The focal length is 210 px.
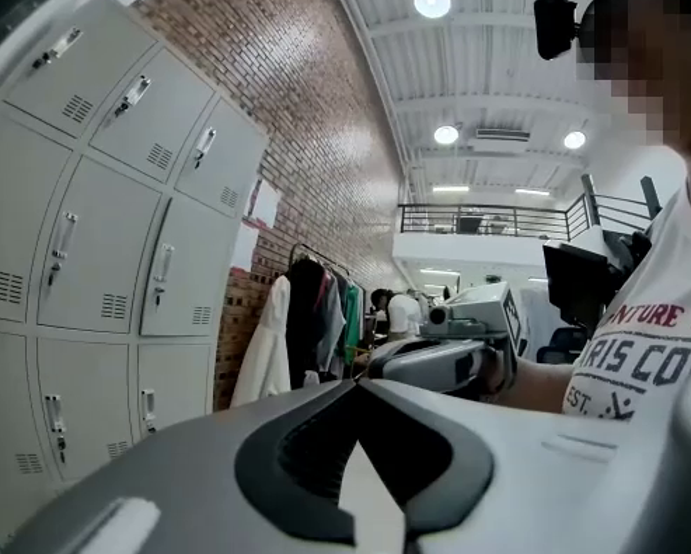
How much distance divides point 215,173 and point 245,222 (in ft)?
2.304

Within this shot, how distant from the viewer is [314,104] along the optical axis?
1.825 meters

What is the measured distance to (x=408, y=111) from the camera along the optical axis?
4.257 meters

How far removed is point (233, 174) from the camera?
73.4cm

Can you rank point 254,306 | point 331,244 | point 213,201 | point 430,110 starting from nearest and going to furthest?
point 213,201
point 254,306
point 331,244
point 430,110

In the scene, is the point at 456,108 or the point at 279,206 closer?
the point at 279,206

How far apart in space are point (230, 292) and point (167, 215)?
2.623 feet

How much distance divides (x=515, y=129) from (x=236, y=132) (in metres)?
6.187

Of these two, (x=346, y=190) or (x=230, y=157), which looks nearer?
(x=230, y=157)

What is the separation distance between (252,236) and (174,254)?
0.877 meters

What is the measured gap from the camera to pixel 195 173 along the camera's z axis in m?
0.593

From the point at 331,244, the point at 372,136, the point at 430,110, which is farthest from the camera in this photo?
the point at 430,110

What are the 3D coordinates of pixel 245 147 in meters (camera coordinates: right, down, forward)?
(-0.416, -0.541, 0.764)

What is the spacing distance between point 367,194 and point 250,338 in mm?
2898

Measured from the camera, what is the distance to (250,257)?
1.392 metres

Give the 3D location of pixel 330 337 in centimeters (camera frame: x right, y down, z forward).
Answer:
(-11.2, 43.4, 148.1)

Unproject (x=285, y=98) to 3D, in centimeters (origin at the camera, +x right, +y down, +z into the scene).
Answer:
(-51.6, -151.3, 146.0)

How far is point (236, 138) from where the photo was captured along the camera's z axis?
2.334 ft

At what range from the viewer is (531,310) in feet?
10.968

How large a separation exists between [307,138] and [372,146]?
6.736 feet

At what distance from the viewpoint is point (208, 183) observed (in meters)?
0.643

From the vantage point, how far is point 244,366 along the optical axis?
1124mm

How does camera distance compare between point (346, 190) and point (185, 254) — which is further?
point (346, 190)
